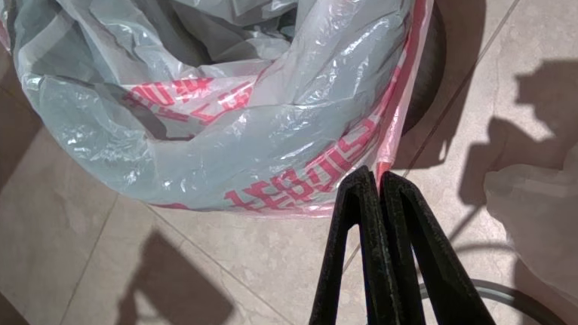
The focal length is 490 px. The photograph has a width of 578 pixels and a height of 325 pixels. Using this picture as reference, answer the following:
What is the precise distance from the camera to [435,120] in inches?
18.60

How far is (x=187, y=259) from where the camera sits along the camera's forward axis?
0.617 meters

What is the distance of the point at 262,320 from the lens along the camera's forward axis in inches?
22.53

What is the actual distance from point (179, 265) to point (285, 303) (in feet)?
0.495

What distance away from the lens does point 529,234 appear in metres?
0.391

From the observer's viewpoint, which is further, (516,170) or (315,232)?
(315,232)

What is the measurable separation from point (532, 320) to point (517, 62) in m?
0.246

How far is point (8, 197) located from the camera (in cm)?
75.7

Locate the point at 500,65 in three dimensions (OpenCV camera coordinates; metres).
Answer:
(0.198, -0.090, 0.444)

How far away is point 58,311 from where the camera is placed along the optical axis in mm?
719

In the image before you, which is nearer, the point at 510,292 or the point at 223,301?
the point at 510,292

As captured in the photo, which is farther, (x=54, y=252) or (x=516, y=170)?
(x=54, y=252)

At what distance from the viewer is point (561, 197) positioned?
0.384m

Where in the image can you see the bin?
(431,68)

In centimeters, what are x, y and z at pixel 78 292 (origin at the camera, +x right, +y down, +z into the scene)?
(-28.9, 18.2, 69.9)

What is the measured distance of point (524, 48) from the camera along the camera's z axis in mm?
435

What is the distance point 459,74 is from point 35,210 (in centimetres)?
60.6

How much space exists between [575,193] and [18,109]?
71.9 centimetres
